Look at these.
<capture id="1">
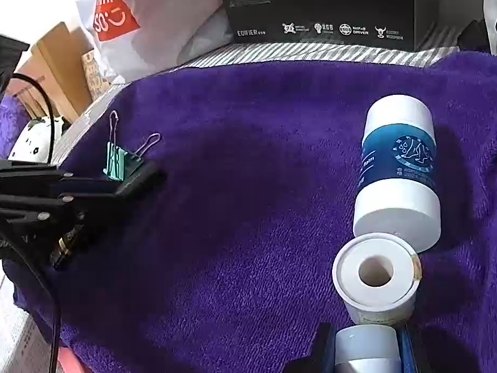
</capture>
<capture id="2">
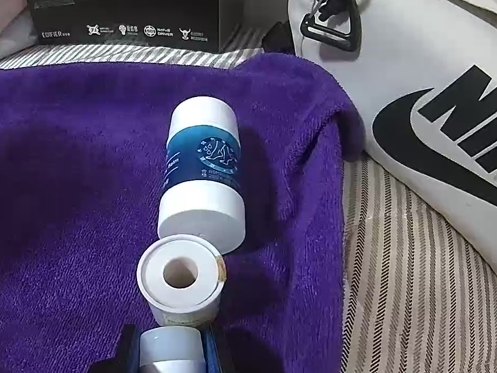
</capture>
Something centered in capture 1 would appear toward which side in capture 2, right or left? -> left
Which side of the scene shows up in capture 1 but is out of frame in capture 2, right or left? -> left
